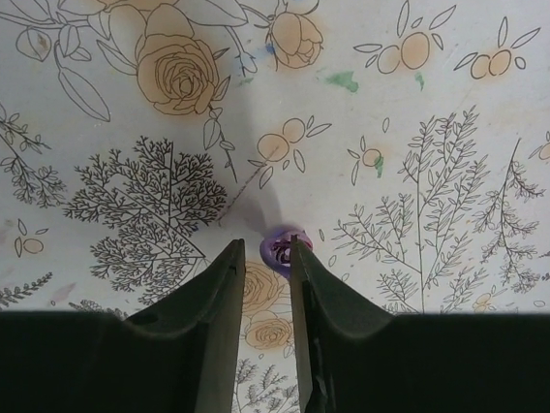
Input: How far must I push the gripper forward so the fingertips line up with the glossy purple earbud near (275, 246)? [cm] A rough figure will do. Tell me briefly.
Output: About 1 cm along the axis.
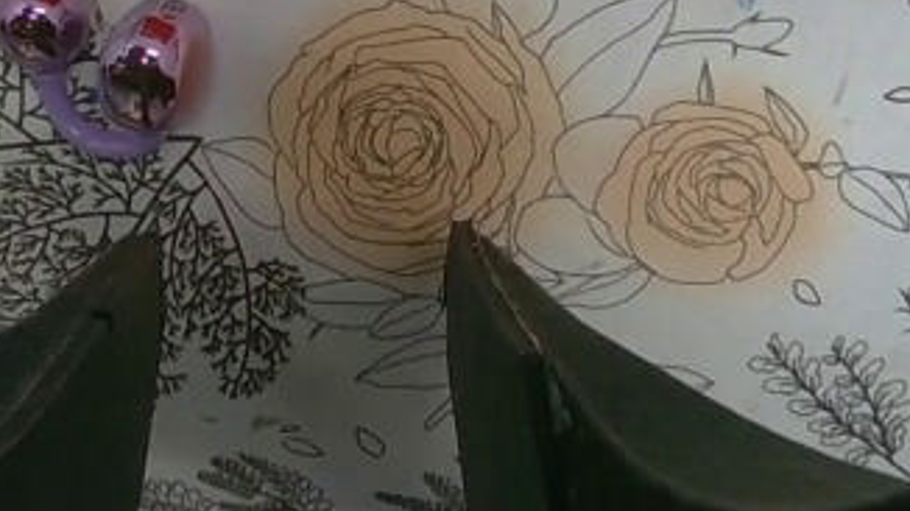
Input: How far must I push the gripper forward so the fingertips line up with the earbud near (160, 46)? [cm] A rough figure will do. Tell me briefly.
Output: About 2 cm along the axis.
